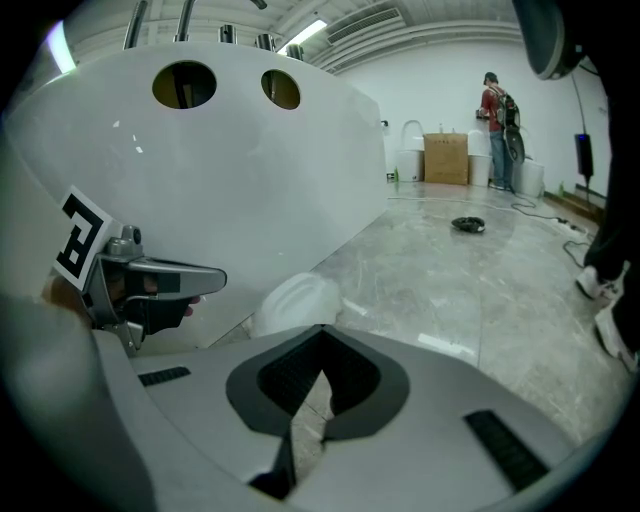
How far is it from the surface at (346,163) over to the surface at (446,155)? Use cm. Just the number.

185.9

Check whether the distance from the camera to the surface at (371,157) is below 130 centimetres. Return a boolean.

True

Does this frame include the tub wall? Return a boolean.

True

